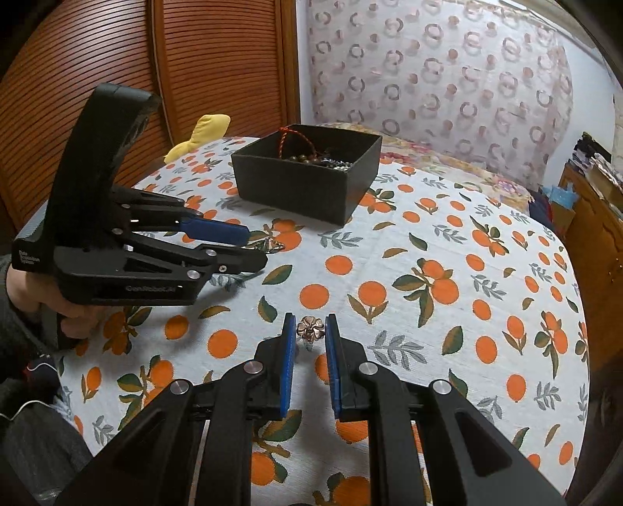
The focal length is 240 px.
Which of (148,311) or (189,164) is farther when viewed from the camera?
(189,164)

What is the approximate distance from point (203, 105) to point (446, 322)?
42.01 inches

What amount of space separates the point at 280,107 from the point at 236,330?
1377 millimetres

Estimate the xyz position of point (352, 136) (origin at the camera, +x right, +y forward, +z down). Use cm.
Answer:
(5.3, 26.8, -15.8)

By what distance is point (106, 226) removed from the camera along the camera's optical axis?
0.10m

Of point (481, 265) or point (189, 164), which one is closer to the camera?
point (481, 265)

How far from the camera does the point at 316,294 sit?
0.17 m

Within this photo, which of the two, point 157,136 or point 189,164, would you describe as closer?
point 189,164

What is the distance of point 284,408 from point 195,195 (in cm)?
29.1

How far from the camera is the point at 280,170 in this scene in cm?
20.7

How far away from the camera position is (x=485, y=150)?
140.1cm

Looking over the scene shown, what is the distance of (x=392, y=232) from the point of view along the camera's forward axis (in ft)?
0.70

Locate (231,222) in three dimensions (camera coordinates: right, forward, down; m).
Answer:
(-0.080, 0.233, -0.042)

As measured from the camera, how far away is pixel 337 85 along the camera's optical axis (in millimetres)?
1718

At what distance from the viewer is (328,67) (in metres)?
1.62

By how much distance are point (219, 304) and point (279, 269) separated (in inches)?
2.12

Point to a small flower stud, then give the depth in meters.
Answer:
(310, 328), 0.126 meters

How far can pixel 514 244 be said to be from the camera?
0.653ft
